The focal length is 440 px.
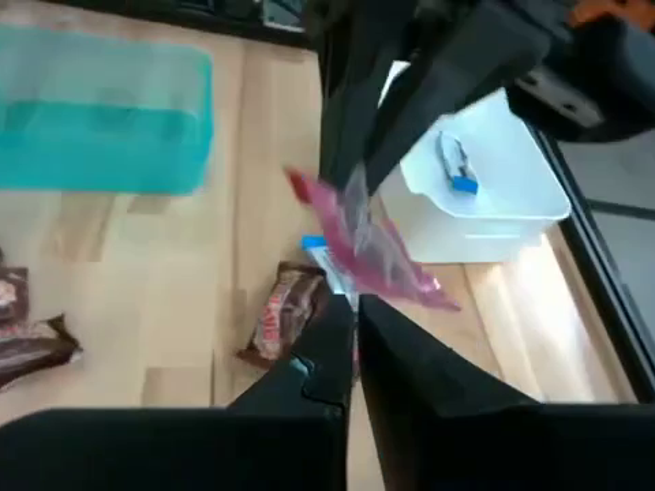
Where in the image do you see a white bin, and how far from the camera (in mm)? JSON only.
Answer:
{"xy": [496, 184], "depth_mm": 466}

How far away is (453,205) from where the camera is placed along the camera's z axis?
45.6 centimetres

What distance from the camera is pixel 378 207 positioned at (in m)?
0.434

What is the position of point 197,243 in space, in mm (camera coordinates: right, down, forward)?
(-106, -2, 363)

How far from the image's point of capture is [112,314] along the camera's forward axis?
12.32 inches

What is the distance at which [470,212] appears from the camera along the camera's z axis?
0.456 metres

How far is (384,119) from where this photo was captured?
0.487ft

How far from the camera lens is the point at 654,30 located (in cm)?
260.2

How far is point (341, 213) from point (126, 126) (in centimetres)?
35.7

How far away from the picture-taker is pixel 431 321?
1.240ft

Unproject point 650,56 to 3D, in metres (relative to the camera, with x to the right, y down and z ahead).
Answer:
(0.106, -0.062, 0.146)

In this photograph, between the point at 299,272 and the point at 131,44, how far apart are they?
25.6 cm

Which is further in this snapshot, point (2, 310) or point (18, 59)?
point (18, 59)

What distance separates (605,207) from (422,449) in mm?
2226

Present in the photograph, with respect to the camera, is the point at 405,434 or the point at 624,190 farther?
the point at 624,190

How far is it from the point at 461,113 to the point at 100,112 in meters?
0.373

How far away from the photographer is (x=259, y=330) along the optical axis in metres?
0.317
